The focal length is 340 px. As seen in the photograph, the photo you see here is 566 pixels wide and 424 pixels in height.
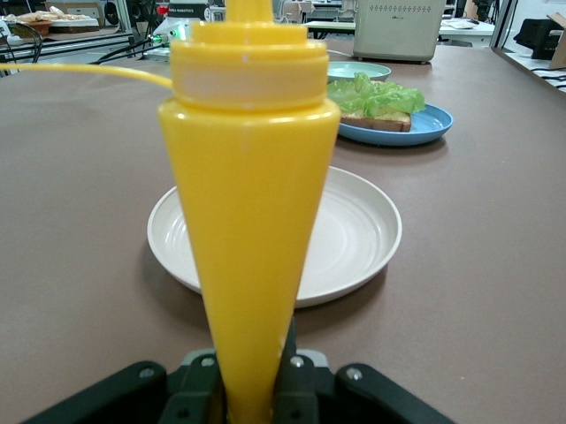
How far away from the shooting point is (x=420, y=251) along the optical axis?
0.916 feet

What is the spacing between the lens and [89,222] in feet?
1.01

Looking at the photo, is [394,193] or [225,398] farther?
[394,193]

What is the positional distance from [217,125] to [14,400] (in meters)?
0.20

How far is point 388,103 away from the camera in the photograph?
19.61 inches

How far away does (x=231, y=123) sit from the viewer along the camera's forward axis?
0.201 feet

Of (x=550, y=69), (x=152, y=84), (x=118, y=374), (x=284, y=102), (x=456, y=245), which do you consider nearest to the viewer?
(x=284, y=102)

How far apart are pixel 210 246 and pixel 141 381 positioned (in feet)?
0.20

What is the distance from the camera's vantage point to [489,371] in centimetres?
19.0

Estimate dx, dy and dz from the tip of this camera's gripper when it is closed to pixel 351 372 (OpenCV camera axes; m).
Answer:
(0.032, -0.008, -0.054)

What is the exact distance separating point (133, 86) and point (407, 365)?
769mm

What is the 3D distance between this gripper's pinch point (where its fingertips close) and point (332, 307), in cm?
7.6

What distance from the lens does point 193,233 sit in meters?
0.08

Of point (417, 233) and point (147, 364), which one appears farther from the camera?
point (417, 233)

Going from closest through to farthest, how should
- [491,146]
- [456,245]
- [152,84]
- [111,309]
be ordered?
1. [111,309]
2. [456,245]
3. [491,146]
4. [152,84]

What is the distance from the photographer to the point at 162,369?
0.372 ft

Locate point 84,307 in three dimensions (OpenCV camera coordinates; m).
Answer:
(-0.132, 0.062, 0.224)

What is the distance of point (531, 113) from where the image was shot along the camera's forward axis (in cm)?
62.0

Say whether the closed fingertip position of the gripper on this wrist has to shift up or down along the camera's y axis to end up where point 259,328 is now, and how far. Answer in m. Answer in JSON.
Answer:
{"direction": "up", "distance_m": 0.029}

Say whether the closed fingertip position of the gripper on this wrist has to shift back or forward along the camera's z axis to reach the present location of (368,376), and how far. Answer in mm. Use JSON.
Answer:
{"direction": "back", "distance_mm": 56}

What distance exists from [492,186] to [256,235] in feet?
1.26

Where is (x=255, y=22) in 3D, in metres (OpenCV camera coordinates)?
(-0.006, -0.038, 0.068)

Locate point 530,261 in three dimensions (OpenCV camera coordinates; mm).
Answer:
(195, 39, 270)

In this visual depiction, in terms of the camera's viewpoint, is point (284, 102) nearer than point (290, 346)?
Yes

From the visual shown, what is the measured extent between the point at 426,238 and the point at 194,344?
206mm

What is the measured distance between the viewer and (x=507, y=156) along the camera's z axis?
0.45 meters
